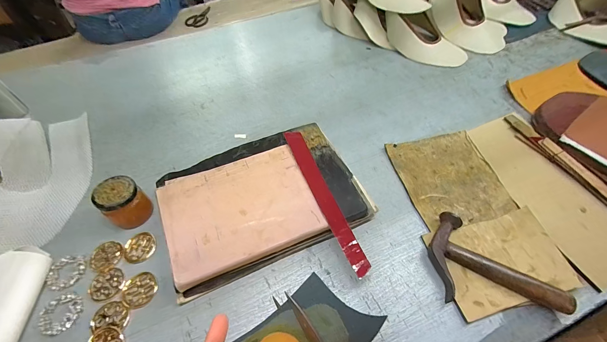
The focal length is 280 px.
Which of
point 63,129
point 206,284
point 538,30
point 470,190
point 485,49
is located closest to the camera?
point 206,284

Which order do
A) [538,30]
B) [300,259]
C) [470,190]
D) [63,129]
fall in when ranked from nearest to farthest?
[300,259]
[470,190]
[63,129]
[538,30]

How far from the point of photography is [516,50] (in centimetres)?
71.4

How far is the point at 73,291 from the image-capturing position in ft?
1.273

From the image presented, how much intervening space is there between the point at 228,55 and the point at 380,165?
50.6 centimetres

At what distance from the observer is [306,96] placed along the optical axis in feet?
2.038

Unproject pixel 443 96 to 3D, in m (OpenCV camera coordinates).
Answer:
(0.305, -0.163, 0.606)

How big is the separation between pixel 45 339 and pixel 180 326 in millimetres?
171

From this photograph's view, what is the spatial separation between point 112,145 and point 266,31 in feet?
1.688

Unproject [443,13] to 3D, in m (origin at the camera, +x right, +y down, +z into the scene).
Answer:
(0.361, -0.407, 0.719)

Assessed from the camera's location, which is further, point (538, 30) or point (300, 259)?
point (538, 30)

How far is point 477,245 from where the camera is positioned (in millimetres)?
405

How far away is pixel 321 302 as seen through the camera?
0.258 m

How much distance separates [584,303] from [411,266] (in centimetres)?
21.4

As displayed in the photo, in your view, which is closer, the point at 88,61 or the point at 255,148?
the point at 255,148

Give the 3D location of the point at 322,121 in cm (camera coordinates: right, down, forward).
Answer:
(4.0, -10.4, 57.9)

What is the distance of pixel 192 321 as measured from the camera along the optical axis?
36.4cm

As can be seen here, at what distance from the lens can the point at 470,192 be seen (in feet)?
1.490

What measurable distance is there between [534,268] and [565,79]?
0.516m

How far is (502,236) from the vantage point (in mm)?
408

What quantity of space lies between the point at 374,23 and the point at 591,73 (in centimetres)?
53.1

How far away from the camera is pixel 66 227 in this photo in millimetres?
458

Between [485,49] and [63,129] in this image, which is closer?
[63,129]
